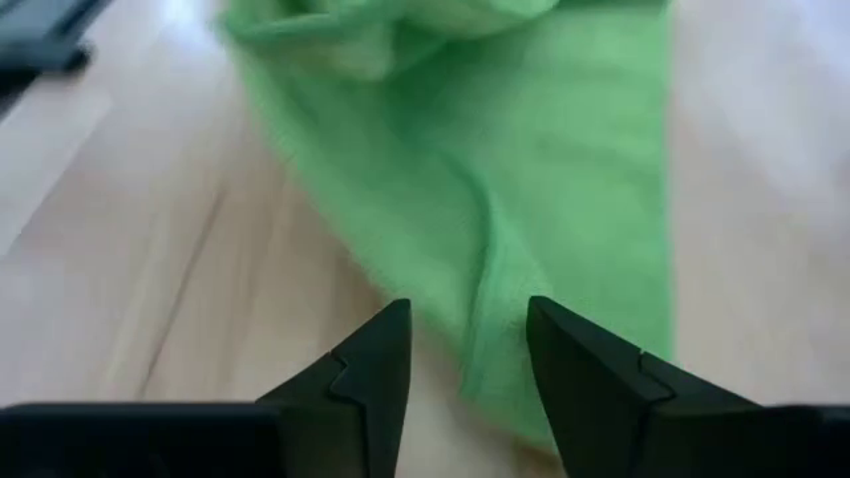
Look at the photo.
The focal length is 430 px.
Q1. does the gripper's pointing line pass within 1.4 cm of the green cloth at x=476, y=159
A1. no

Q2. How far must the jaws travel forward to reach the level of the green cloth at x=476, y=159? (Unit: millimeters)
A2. 79 mm

